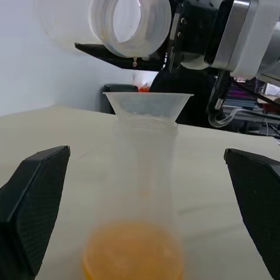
Check whether the distance from the camera to pixel [55, 182] exceeds 50 mm. Format: JSON
=> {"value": true}
How far does pixel [43, 213] lie from the point of view of this shot? (in mm) Format: JSON
=> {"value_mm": 70}
Is pixel [272, 22] at a shallower depth than pixel [204, 45]? Format: JSON
=> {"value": true}
Any idea how far pixel [204, 45] is from pixel [157, 33]? (in mm) Format: JSON
=> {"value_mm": 36}
